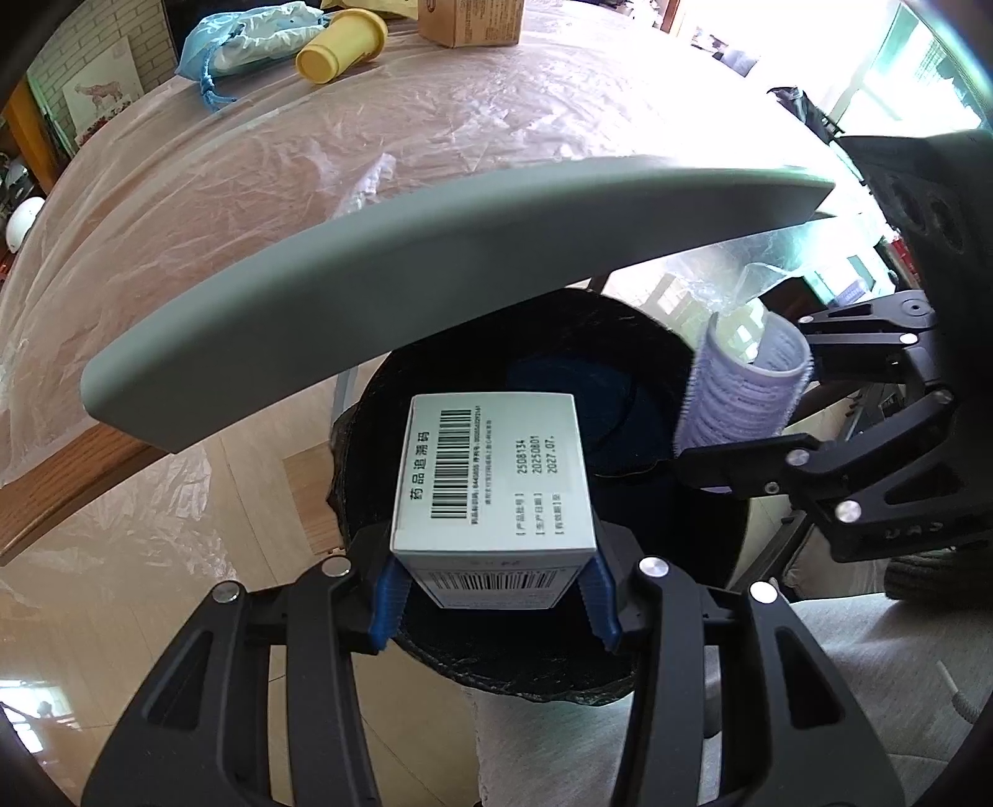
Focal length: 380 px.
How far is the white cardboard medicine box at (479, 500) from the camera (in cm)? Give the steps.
True size ≈ 4.4 cm
Endpoints: (394, 500), (589, 500)
Size in pixels = 589 - 394 = 195 px
Depth = focal length · true size / size in pixels = 380 · 4.4 / 195 = 8.6 cm
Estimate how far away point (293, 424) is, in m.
0.806
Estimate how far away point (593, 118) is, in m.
0.115
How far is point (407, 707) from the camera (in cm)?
58.4
